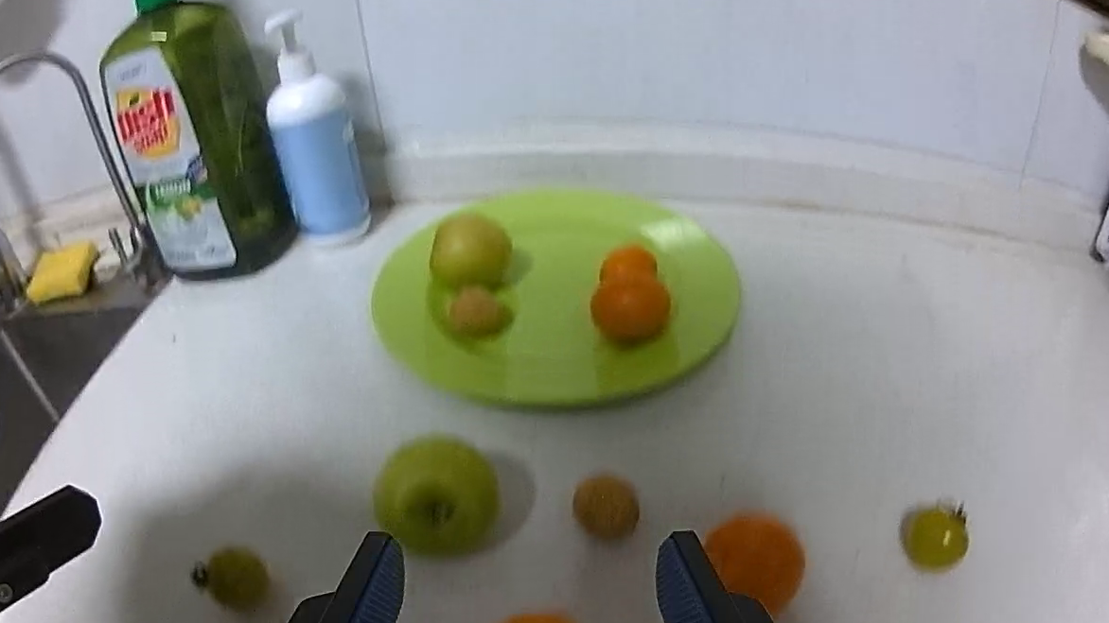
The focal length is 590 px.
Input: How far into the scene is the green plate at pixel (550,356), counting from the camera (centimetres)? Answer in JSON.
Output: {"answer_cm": 31}
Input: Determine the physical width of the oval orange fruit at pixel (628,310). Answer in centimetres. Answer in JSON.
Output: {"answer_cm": 4}
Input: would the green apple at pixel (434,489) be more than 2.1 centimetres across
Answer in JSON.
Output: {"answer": true}
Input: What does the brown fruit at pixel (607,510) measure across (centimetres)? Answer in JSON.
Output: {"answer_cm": 3}
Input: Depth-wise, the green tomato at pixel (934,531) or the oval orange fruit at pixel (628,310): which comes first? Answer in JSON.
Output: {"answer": "green tomato"}
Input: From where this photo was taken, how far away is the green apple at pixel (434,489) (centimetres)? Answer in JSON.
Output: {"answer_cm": 21}
